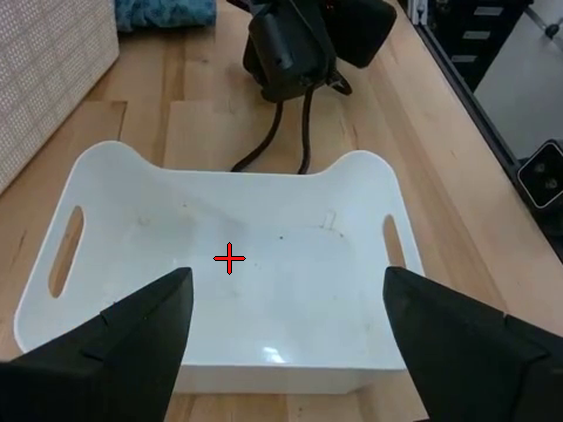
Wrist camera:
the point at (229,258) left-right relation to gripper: Left
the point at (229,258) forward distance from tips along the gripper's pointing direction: 16 cm
